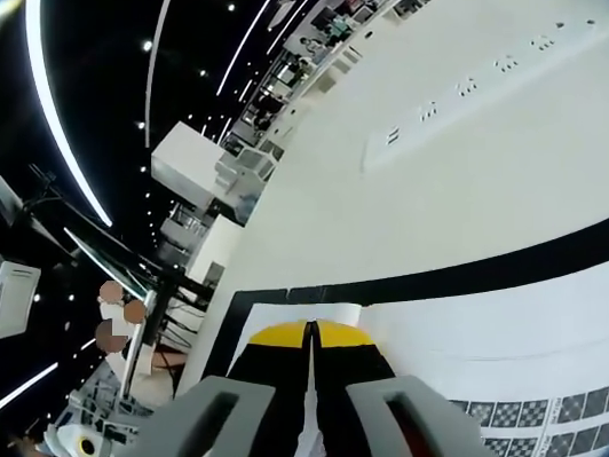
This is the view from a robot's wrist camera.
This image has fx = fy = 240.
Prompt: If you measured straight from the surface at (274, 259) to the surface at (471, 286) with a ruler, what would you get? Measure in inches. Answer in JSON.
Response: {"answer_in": 9.1}

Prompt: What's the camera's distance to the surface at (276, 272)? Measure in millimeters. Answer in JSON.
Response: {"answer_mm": 256}

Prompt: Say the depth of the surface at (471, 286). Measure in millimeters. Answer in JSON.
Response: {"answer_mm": 76}

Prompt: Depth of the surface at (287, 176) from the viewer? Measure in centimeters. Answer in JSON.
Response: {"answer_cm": 47.7}

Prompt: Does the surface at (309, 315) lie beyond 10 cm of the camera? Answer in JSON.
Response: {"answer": true}

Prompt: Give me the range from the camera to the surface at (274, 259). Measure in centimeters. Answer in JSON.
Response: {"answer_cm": 28.4}

